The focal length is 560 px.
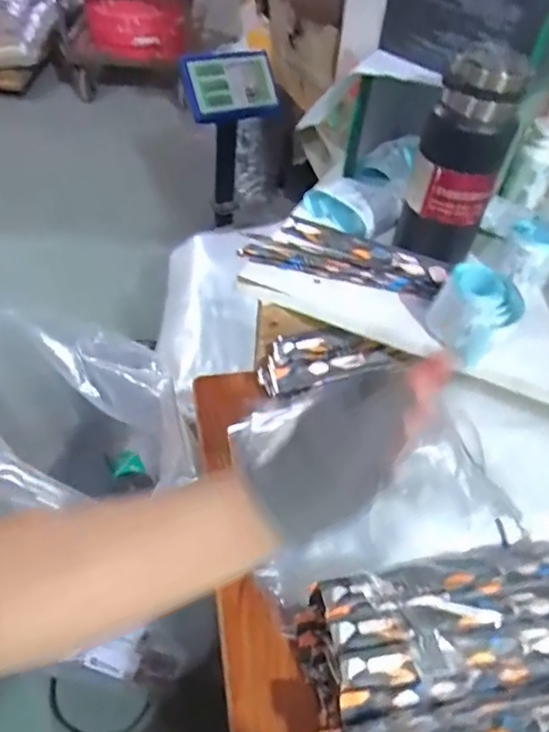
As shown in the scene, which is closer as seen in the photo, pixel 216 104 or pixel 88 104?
pixel 216 104

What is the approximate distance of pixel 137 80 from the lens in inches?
86.75

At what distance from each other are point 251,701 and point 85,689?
533 mm

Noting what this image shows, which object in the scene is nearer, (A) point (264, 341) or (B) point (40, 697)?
(A) point (264, 341)

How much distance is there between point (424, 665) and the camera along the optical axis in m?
0.40

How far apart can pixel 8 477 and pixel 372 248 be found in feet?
1.40

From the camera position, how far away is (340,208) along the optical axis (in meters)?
0.66

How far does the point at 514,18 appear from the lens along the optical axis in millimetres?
504

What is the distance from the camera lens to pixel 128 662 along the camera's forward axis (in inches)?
31.34

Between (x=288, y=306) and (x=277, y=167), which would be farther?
(x=277, y=167)

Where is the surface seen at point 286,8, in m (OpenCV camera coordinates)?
(0.027, -0.806, 1.265)

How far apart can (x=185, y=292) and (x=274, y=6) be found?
2.772 ft

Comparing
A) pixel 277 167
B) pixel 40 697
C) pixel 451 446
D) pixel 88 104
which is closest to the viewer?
pixel 451 446

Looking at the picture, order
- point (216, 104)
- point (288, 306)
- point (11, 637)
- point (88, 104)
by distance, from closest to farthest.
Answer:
point (11, 637)
point (288, 306)
point (216, 104)
point (88, 104)

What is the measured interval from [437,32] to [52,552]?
1.822 feet

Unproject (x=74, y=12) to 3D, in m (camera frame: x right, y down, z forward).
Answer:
(-0.747, -1.319, 2.094)

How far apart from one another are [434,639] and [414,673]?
2.7 cm

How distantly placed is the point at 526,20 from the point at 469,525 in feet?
1.47

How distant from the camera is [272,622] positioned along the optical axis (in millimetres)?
462

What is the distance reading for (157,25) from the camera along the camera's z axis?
2001mm

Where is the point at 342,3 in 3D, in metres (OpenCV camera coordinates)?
(0.137, -0.725, 1.122)

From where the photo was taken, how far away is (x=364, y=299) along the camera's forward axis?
58.5 cm

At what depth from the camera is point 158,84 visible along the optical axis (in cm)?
208.5
